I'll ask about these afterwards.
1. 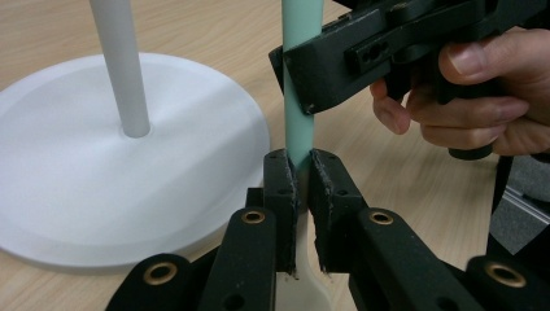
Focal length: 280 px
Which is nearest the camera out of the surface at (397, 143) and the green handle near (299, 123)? The green handle near (299, 123) is closer.
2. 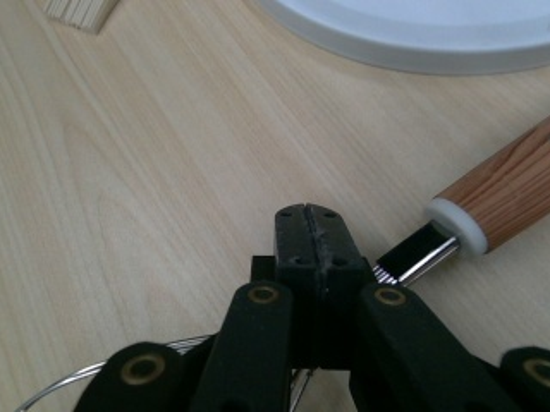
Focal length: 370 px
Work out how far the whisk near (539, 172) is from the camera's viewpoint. 0.105m, roughly.
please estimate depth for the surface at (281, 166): Its depth is about 0.134m.
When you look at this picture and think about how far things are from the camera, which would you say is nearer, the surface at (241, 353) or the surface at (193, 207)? That would be the surface at (241, 353).
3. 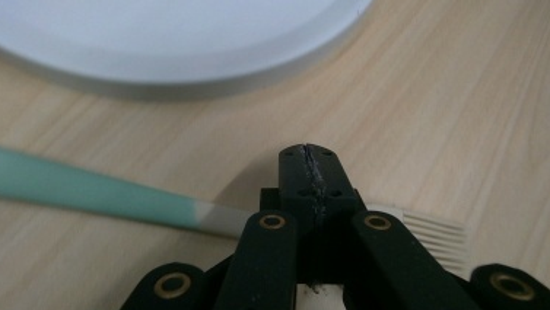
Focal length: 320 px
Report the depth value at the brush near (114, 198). About 0.103m from the camera.
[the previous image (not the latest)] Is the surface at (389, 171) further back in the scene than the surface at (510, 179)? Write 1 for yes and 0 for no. 1
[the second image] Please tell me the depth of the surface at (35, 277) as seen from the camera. It's roughly 0.137m from the lens.
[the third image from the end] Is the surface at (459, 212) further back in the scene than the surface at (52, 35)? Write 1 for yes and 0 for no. 0
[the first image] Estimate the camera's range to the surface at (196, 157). It's about 0.213m away.
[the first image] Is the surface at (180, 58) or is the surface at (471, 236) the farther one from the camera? I'd go with the surface at (180, 58).
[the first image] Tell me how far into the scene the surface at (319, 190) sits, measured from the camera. Somewhere near 0.087m.
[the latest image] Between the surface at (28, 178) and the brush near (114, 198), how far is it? Around 0.028m, point to point.
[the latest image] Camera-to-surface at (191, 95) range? The camera is 0.117m from the surface at (191, 95).
